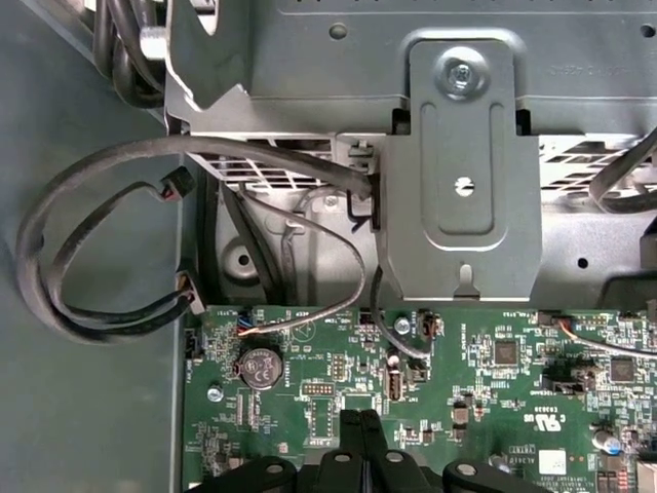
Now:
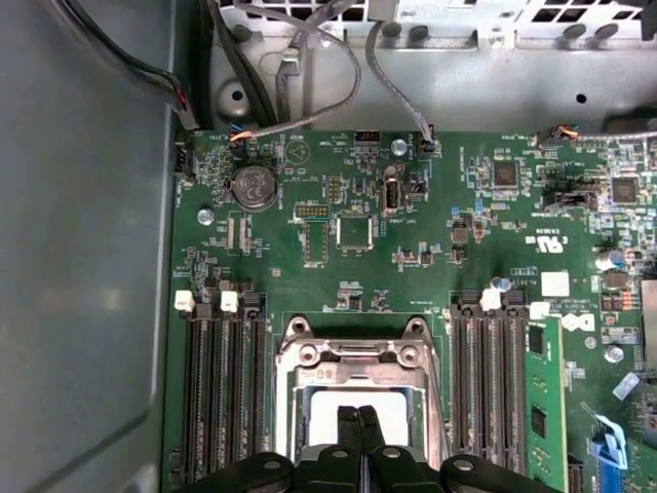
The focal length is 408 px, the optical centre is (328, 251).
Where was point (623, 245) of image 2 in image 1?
[620, 424]
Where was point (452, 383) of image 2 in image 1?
out of view
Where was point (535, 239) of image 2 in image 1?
[533, 417]
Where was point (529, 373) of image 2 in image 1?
out of view
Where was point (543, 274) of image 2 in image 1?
[541, 452]
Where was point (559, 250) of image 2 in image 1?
[557, 428]
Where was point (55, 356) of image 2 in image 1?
out of view
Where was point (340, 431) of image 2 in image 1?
out of view
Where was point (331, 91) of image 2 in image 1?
[335, 254]
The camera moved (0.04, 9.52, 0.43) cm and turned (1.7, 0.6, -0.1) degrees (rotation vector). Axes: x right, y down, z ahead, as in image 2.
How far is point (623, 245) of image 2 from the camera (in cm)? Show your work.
In image 1: (620, 424)
Lens distortion: small
Corrected for the turn = (620, 424) rotated by (-1.7, -0.6, 0.1) degrees = (617, 438)
Shift in y = 438 - 245 = 193 px
Pixels from centre = 438 - 251 = 187 px
Depth = (focal length * move down - pixels from centre * move ahead) / shift = (408 * 9.52 - 187 * 0.43) / 193 = (3884.16 - 80.41) / 193 = 3803.75 / 193 = 19.7 cm
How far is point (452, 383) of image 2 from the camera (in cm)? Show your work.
In image 1: out of view, so can't triangulate
Depth by eye ≈ 18.8 cm
